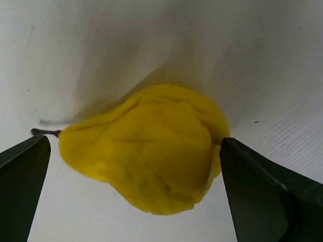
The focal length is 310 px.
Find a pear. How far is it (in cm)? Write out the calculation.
Position in the image: (146, 145)
Edge pixels: (106, 183), (166, 84)
Span in pixels = √((166 - 106)² + (183 - 84)²) = 116 px
Real span ≈ 5.4 cm
Depth = focal length · real span / span in pixels = 310 · 5.4 / 116 = 14.4 cm
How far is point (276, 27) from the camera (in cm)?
13.8
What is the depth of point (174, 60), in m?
0.153
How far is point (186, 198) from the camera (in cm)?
14.1
